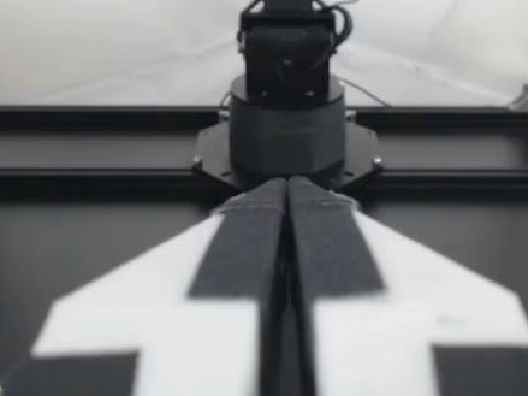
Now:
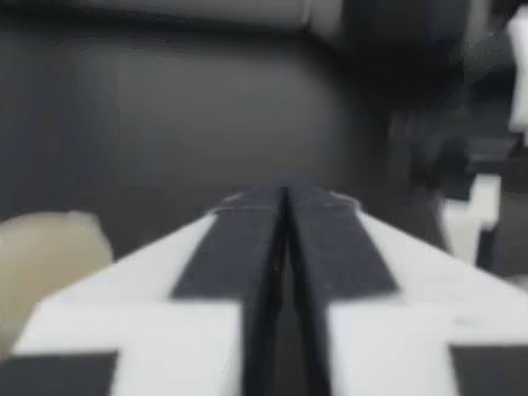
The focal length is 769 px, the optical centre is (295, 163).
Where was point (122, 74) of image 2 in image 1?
[22, 226]
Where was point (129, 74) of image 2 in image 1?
[29, 225]
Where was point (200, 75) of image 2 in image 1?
[99, 220]
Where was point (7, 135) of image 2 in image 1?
out of view
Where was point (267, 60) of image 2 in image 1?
[163, 201]
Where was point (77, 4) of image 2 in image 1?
out of view
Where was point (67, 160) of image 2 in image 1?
out of view
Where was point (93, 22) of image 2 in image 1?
out of view
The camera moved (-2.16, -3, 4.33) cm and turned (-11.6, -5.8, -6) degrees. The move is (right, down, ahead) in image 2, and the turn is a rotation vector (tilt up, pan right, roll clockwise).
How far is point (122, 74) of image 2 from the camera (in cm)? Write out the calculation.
Match in image 1: (22, 226)
Lens distortion: small
Without the rotation = (22, 226) rotated by (11.6, 5.8, 6) degrees = (108, 46)
Disparity in y = 46 - 74 = -28 px
Pixels from centre = 46 - 163 = -117 px
Depth = (focal length · move down - pixels from centre · move ahead) / disparity = (769 · (-3) - (-117) · 4.33) / (-28) = (-2307 - (-506.61)) / (-28) = -1800.39 / (-28) = 64.3 cm
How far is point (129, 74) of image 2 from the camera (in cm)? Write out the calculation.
Match in image 1: (29, 225)
Lens distortion: small
Without the rotation = (29, 225) rotated by (11.6, 5.8, 6) degrees = (115, 46)
Disparity in y = 46 - 74 = -28 px
Pixels from centre = 46 - 163 = -117 px
Depth = (focal length · move down - pixels from centre · move ahead) / disparity = (769 · (-3) - (-117) · 4.33) / (-28) = (-2307 - (-506.61)) / (-28) = -1800.39 / (-28) = 64.3 cm
